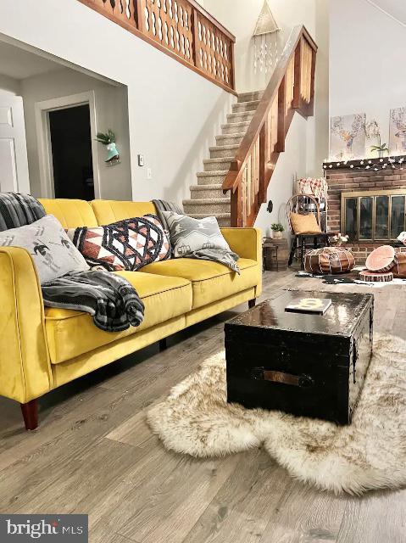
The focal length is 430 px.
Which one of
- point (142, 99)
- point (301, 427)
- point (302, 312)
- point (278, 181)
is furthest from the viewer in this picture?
point (278, 181)

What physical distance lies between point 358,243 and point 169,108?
12.1ft

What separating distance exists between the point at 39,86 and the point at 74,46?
5.24ft

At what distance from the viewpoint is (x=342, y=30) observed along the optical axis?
674 cm

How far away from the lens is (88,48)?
12.6ft

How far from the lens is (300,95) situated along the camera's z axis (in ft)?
20.2

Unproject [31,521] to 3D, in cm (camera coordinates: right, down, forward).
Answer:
(-47, 68, 117)

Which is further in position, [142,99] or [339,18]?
[339,18]

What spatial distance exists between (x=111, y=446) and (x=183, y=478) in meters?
0.34

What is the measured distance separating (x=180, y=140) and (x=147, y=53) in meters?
1.01

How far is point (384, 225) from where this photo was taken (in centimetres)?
661

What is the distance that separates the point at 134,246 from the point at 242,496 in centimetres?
183

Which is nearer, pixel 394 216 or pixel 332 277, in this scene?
pixel 332 277

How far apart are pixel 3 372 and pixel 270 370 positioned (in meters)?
1.03

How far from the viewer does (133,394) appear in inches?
77.9

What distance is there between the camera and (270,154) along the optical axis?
525cm

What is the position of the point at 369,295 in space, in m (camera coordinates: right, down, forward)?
(0.84, 0.12, 2.17)

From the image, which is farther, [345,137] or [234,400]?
[345,137]

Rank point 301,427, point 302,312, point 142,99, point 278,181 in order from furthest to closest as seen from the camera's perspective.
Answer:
point 278,181, point 142,99, point 302,312, point 301,427

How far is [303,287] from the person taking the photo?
445 cm

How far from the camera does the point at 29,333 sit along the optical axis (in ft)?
5.26

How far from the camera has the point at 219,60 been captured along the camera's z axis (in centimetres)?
608

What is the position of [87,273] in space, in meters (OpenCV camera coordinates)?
(-0.55, 0.01, 2.05)
